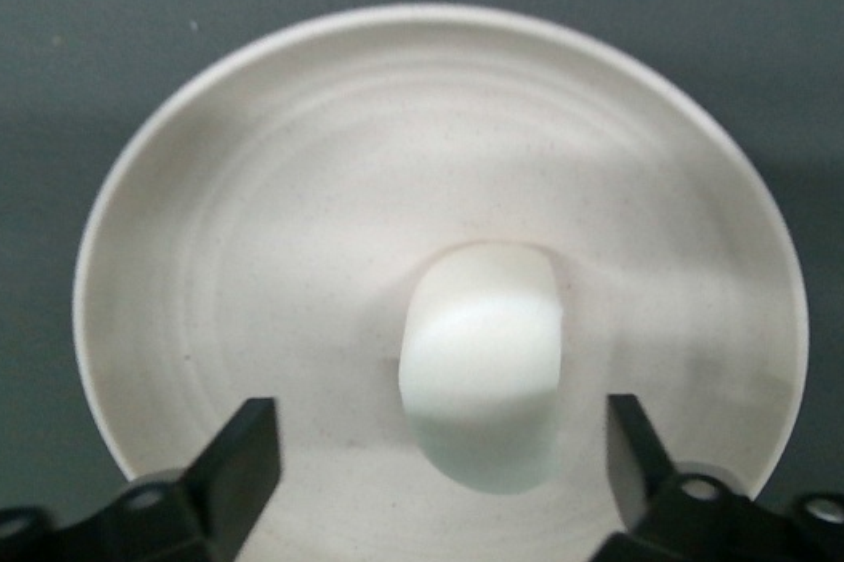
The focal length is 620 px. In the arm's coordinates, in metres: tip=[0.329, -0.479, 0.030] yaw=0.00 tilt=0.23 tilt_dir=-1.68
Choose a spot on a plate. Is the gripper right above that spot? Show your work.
Plate: at (253, 232)
Spot straight below the gripper: (444, 441)
Error right in the picture ≈ -0.055 m
Error up in the picture ≈ 0.048 m
Picture right, in the arm's axes = (cos(yaw), sin(yaw)) = (cos(0.00), sin(0.00)) = (1.000, 0.000)
Picture up, in the arm's axes = (-sin(yaw), cos(yaw)) = (0.000, 1.000)
Move = error right × picture right + error up × picture up = -0.055 × (1.000, 0.000) + 0.048 × (0.000, 1.000) = (-0.055, 0.048) m
Target = tip + move = (0.329, -0.479) + (-0.055, 0.048) = (0.274, -0.431) m
Distance to move = √((-0.055)² + 0.048²) = 0.073 m
Lined up (within 0.02 m)? 0.073 ≥ 0.02, so no
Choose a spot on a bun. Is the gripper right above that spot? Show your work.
Bun: at (482, 369)
Spot straight below the gripper: (444, 441)
Error right in the picture ≈ 0.011 m
Error up in the picture ≈ 0.025 m
Picture right, in the arm's axes = (cos(yaw), sin(yaw)) = (cos(0.00), sin(0.00)) = (1.000, 0.000)
Picture up, in the arm's axes = (-sin(yaw), cos(yaw)) = (0.000, 1.000)
Move = error right × picture right + error up × picture up = 0.011 × (1.000, 0.000) + 0.025 × (0.000, 1.000) = (0.011, 0.025) m
Target = tip + move = (0.329, -0.479) + (0.011, 0.025) = (0.340, -0.454) m
Distance to move = √(0.011² + 0.025²) = 0.027 m
Lined up (within 0.02 m)? 0.027 ≥ 0.02, so no
